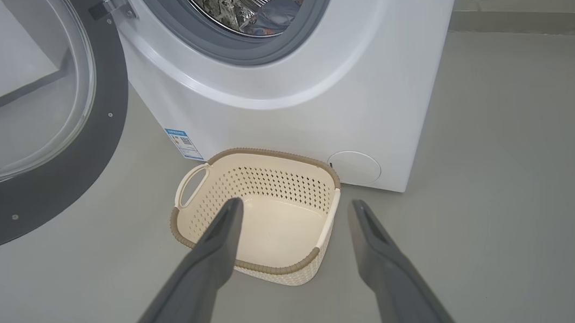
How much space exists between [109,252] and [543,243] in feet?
2.753

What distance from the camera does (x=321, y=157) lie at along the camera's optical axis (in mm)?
522

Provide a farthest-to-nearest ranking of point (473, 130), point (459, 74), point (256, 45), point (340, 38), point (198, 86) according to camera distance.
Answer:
point (459, 74), point (473, 130), point (198, 86), point (256, 45), point (340, 38)

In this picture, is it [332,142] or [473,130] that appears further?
[473,130]

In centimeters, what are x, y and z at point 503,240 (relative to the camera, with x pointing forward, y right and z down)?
(44.0, 36.2, 13.2)

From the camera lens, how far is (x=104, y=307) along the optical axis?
0.506 metres

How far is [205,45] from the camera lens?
0.439 metres

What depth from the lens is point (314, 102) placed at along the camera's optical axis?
42.3 cm

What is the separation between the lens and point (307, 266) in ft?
1.235

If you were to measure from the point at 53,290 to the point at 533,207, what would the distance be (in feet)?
3.175

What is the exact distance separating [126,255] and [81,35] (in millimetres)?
441

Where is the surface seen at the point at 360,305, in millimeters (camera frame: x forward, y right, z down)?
(422, 115, 230)

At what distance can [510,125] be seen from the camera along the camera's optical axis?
587 mm

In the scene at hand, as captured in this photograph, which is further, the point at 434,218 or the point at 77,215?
the point at 77,215

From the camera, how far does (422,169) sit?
561 millimetres

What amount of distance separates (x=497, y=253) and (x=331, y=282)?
276 mm

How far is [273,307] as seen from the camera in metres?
0.447

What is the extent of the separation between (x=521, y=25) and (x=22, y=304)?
1.484m

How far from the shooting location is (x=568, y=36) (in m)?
0.734

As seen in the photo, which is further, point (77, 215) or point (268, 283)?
point (77, 215)

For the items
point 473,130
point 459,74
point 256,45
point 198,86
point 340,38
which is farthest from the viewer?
point 459,74

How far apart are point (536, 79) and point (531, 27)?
0.239 m

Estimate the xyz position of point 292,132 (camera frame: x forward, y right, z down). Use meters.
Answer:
(0.494, 0.008, -0.054)
